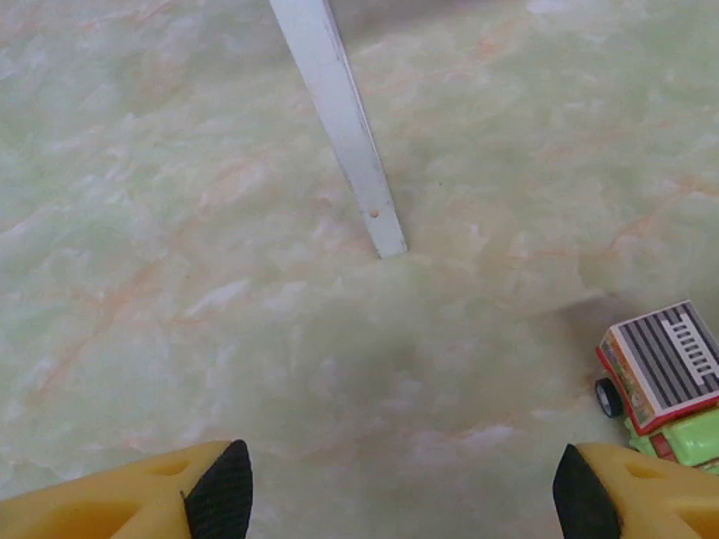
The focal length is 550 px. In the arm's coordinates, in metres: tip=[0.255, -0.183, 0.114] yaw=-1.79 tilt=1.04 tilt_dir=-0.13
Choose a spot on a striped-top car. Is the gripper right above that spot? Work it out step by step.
Striped-top car: at (671, 376)
Where the gripper would land: (448, 506)
Offset right in the image ≈ 0.066 m
Offset up in the image ≈ 0.029 m
Image right, in the arm's axes = (cos(yaw), sin(yaw)) = (cos(-1.79), sin(-1.79)) = (-0.217, -0.976)
Image up, in the arm's axes = (-sin(yaw), cos(yaw)) = (0.976, -0.217)
Move = offset right × image right + offset up × image up = 0.066 × (-0.217, -0.976) + 0.029 × (0.976, -0.217) = (0.014, -0.071) m
Target = tip + move = (0.255, -0.183) + (0.014, -0.071) = (0.269, -0.254) m
Distance to move = √(0.014² + (-0.071)²) = 0.072 m
Lined up (within 0.02 m)? 0.072 ≥ 0.02, so no
